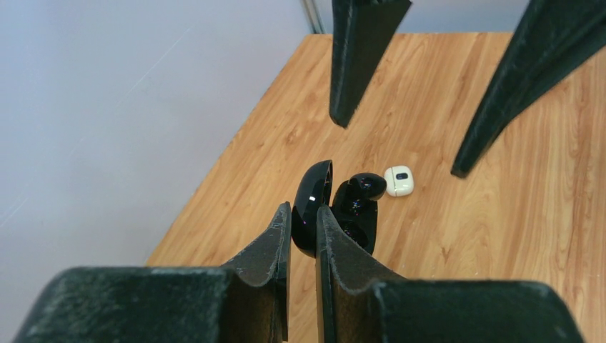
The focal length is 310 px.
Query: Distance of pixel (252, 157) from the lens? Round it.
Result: 67 cm
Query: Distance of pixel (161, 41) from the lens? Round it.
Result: 54 cm
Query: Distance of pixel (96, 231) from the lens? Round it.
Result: 51 cm
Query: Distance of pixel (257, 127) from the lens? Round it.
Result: 72 cm
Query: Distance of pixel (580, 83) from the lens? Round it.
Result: 51 cm
